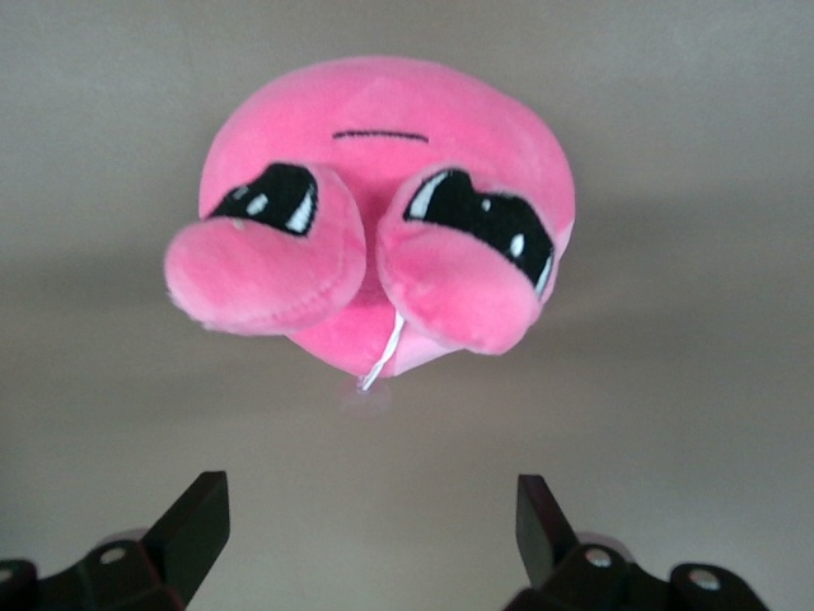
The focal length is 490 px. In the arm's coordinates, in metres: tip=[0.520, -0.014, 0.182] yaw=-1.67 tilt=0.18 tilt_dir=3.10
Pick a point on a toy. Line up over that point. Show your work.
Toy: at (354, 241)
Going straight down, the gripper lands at: (388, 314)
Offset right in the image ≈ -0.005 m
Offset up in the image ≈ 0.081 m
Image right, in the arm's axes = (cos(yaw), sin(yaw)) = (cos(-1.67), sin(-1.67)) = (-0.099, -0.995)
Image up, in the arm's axes = (-sin(yaw), cos(yaw)) = (0.995, -0.099)
Move = offset right × image right + offset up × image up = -0.005 × (-0.099, -0.995) + 0.081 × (0.995, -0.099) = (0.081, -0.003) m
New position = tip + move = (0.520, -0.014) + (0.081, -0.003) = (0.601, -0.017) m
Distance to move = √(0.081² + (-0.003)²) = 0.081 m
Lined up already (within 0.02 m)? 0.081 ≥ 0.02, so no
